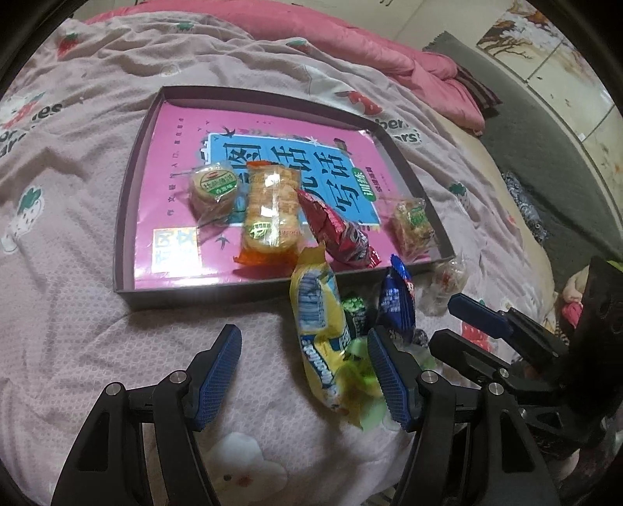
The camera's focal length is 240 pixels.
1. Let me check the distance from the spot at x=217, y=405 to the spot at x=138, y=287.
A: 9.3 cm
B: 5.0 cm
A
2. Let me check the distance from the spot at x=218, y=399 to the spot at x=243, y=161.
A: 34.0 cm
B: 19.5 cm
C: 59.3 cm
B
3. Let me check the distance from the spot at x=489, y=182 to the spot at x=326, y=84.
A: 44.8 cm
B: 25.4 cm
A
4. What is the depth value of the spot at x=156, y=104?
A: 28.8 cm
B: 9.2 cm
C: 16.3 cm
C
